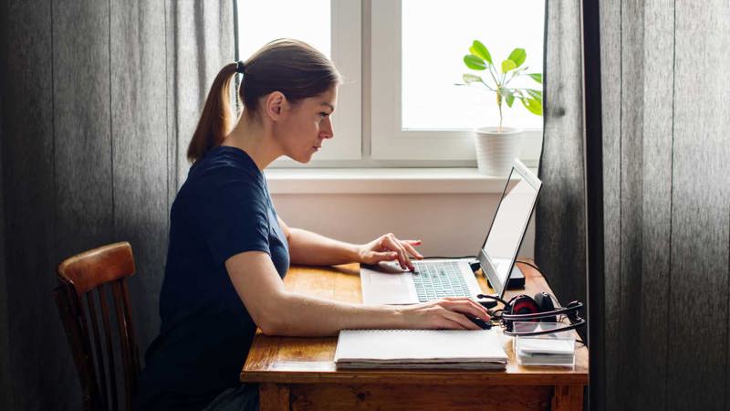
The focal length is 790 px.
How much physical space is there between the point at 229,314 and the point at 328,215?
0.77 meters

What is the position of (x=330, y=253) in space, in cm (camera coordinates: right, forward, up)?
(-9, 196, -12)

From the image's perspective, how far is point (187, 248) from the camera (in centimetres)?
157

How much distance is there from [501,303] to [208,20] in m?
1.09

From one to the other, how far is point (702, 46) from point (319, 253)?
124 centimetres

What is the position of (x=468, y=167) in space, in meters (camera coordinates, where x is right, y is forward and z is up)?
(0.32, 2.46, 0.12)

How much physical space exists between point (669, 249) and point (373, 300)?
2.52 ft

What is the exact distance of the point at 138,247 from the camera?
187 cm

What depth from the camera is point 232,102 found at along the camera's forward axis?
1.83 metres

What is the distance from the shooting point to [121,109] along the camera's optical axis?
1.76 metres

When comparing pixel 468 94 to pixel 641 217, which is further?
pixel 468 94

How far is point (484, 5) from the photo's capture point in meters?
2.37

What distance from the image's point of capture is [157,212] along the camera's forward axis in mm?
1957

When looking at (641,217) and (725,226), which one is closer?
(725,226)

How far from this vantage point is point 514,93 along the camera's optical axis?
2346mm

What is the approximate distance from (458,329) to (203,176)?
0.57 m

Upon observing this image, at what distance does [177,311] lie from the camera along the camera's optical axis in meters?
1.59

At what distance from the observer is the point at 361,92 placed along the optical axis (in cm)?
239

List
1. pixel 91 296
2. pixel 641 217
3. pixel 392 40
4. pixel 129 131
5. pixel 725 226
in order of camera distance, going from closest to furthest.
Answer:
pixel 725 226 → pixel 641 217 → pixel 91 296 → pixel 129 131 → pixel 392 40

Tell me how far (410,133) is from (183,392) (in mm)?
1181

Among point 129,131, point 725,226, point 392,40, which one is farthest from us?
point 392,40

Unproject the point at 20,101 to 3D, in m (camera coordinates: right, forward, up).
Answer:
(-0.62, 1.42, 0.19)

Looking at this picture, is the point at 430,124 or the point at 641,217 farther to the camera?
the point at 430,124
